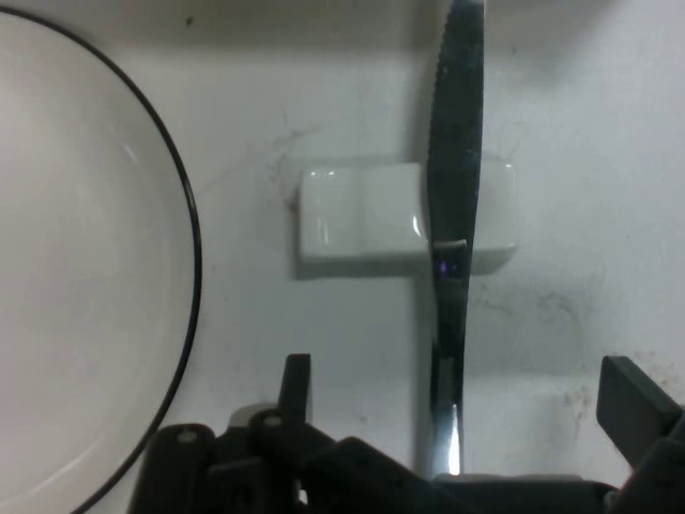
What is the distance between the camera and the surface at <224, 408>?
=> 22.8 centimetres
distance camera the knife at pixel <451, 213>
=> 21.5 centimetres
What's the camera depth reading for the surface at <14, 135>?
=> 23.4 centimetres
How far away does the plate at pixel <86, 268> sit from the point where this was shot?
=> 23.0 centimetres
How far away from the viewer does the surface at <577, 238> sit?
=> 23.3 centimetres
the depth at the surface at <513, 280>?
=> 23.1 centimetres
